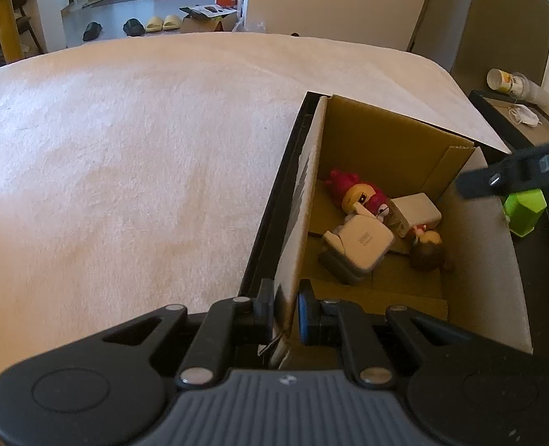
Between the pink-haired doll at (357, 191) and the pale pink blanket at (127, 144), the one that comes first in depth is the pink-haired doll.
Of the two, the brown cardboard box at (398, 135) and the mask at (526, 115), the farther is the mask.
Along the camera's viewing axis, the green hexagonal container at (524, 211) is 26.2cm out.
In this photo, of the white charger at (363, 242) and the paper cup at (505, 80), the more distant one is the paper cup.
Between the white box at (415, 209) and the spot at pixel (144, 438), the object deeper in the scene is the white box at (415, 209).
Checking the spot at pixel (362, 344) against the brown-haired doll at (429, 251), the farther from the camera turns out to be the brown-haired doll at (429, 251).
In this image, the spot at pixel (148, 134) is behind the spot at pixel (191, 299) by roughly 10.7cm.
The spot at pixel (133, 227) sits 24.7cm from the camera.
